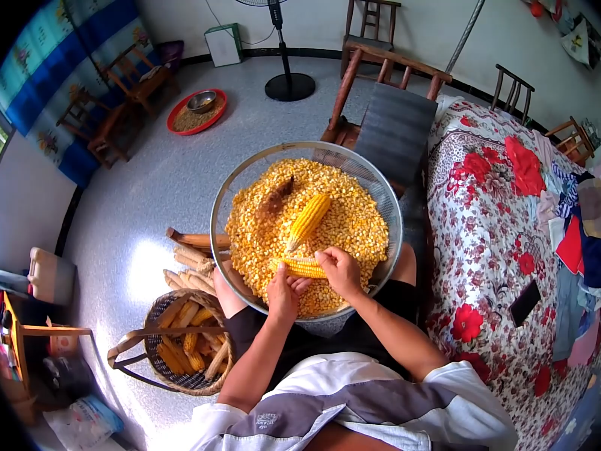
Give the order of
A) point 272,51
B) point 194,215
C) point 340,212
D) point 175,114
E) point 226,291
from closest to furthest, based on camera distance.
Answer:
point 226,291, point 340,212, point 194,215, point 175,114, point 272,51

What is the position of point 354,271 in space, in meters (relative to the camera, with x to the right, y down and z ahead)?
(0.111, 0.096, 0.468)

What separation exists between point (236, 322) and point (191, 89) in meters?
1.97

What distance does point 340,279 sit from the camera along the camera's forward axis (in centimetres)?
46.4

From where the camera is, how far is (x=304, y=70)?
1.58 metres

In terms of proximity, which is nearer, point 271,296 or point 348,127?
point 271,296

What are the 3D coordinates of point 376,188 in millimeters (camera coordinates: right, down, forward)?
(221, -111, 648)

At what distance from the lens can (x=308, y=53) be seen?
5.073ft

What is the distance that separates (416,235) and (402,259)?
0.53 metres

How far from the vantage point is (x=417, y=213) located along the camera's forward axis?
1060 mm

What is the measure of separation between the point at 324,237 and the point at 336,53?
5.455ft

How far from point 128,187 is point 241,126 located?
2.953 ft

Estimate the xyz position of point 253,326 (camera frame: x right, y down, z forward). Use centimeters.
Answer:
(-11.9, 24.7, 52.3)

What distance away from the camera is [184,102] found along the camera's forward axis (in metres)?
1.45

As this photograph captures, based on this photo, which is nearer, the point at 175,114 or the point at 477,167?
the point at 477,167

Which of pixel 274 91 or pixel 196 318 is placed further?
pixel 274 91

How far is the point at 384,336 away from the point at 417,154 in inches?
24.74

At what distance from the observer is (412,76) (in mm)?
1550

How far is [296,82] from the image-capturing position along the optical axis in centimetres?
148.1

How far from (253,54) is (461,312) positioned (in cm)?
239.5

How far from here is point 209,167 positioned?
1242mm

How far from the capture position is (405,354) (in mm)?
356

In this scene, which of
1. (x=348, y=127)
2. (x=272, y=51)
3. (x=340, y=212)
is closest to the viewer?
(x=340, y=212)
